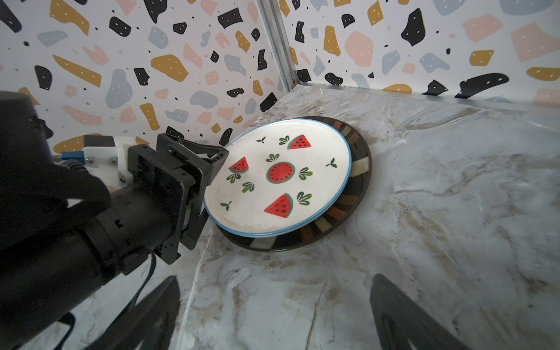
1. Moving the gripper left: does that take it away from the watermelon plate at (281, 173)? Return JSON.
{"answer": true}
2. Suppose the gripper slides to the right. Is it moving away from the dark striped plate at (357, 169)? Return JSON.
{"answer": false}
